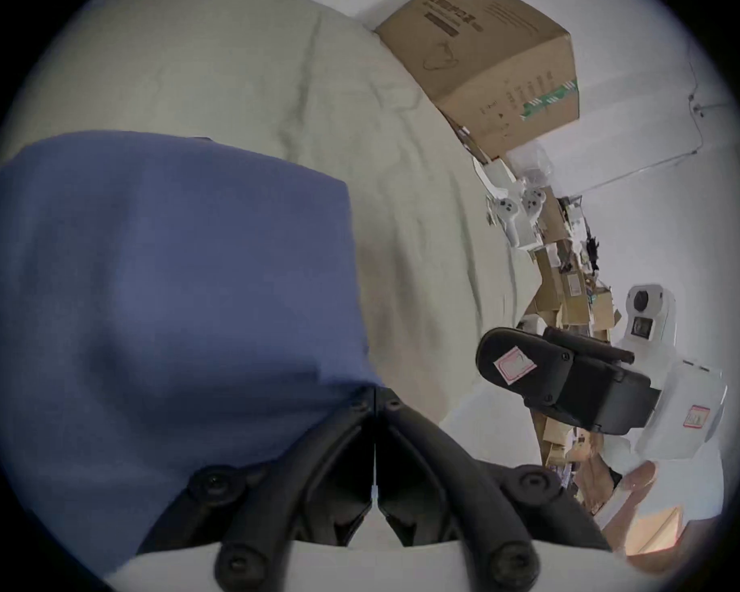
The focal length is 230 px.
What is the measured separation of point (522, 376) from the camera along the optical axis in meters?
0.10

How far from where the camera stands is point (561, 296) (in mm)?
1040

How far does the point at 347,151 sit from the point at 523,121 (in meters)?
0.86

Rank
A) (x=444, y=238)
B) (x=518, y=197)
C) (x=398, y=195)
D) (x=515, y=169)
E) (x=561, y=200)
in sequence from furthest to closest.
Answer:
(x=561, y=200), (x=515, y=169), (x=518, y=197), (x=444, y=238), (x=398, y=195)

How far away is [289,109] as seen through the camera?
14.1 centimetres

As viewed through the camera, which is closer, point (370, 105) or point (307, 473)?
point (307, 473)

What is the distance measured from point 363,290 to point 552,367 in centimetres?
12.3

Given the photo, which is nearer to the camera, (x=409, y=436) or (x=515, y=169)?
(x=409, y=436)

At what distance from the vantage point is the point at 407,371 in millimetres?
162

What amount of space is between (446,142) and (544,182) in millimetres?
929

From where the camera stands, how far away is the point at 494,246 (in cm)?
37.7

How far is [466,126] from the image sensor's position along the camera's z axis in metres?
0.59

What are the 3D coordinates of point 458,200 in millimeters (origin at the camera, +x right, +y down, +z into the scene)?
(134, -145, 312)

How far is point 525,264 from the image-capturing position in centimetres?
56.1

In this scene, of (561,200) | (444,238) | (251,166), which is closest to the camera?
(251,166)

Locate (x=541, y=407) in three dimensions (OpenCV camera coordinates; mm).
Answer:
(95, 63, 95)

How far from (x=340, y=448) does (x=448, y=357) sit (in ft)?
0.51

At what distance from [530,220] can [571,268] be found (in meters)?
0.95

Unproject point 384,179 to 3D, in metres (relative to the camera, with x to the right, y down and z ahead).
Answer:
(0.013, -0.108, 0.197)

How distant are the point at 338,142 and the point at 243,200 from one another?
0.377 ft

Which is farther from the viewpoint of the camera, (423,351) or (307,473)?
(423,351)

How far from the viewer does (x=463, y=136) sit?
54.9 centimetres

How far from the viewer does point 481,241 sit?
0.33 meters
